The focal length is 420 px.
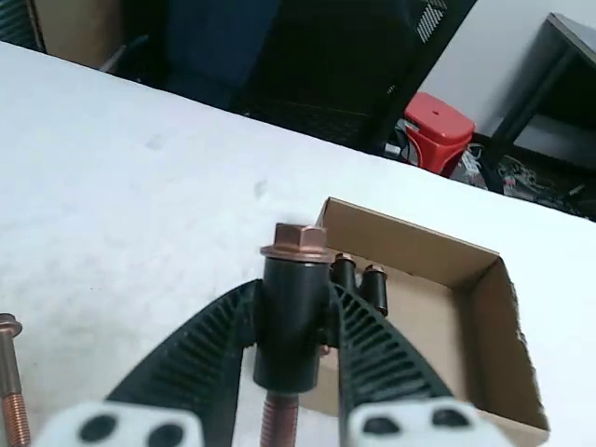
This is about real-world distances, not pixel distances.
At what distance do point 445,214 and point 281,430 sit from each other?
37.6 centimetres

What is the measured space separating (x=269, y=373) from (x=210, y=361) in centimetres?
3.1

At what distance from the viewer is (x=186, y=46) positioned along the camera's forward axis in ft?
1.901

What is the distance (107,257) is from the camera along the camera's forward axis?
312mm

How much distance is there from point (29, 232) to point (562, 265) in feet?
1.602

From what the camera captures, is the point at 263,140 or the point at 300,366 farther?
the point at 263,140

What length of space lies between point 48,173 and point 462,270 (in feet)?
1.180

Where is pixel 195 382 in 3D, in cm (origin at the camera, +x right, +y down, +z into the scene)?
(-2.0, 3.4, 8.8)

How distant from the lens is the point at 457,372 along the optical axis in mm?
307

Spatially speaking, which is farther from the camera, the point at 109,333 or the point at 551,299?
the point at 551,299

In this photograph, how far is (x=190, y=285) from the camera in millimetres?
311

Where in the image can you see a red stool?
(438, 126)

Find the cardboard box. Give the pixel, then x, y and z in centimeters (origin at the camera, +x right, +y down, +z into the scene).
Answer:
(484, 308), at (15.3, 7.3, 34.0)

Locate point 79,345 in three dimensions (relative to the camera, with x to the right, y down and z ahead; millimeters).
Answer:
(-130, 78, 258)

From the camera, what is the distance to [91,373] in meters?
0.247

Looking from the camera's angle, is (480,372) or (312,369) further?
(480,372)

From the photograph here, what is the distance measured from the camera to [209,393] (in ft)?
0.278

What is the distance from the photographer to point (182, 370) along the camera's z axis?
9.1 centimetres

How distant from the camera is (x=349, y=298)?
12.0 centimetres
